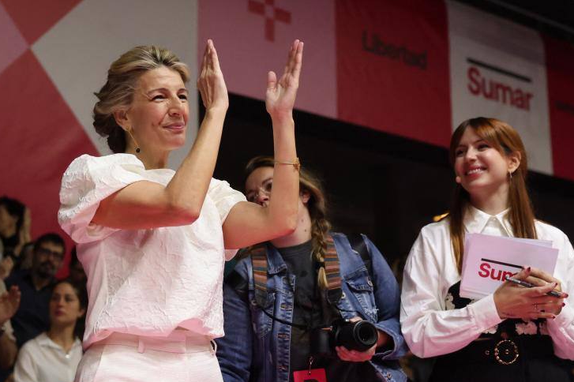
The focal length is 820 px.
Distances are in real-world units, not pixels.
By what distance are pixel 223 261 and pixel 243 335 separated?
0.75 m

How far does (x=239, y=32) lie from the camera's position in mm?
4848

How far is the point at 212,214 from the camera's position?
6.80 feet

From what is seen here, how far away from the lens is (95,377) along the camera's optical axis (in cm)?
177

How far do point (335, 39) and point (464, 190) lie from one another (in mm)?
2642

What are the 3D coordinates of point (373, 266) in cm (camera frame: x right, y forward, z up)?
(31, 291, -27)

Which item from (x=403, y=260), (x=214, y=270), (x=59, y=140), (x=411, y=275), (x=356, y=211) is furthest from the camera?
(x=356, y=211)

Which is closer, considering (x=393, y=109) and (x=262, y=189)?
(x=262, y=189)

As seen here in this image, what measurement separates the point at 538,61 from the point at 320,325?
4.57m

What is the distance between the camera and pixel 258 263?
2828 millimetres

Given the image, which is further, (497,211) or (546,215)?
(546,215)

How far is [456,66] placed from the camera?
6092 mm

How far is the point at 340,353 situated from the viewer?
254 cm

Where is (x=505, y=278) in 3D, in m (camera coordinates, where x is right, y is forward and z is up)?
(0.69, 2.58, -0.27)

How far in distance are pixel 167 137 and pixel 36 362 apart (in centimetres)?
222

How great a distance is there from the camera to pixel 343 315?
8.93 ft

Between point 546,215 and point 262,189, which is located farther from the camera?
point 546,215

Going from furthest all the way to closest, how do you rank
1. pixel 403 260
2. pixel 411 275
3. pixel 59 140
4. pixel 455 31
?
pixel 455 31 > pixel 403 260 > pixel 59 140 > pixel 411 275

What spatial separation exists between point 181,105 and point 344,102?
3299 mm

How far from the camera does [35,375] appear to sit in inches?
152

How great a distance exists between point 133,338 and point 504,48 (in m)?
5.21

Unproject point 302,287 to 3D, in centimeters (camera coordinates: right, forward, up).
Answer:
(5, 279, -33)

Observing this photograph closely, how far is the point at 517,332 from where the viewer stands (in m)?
2.62
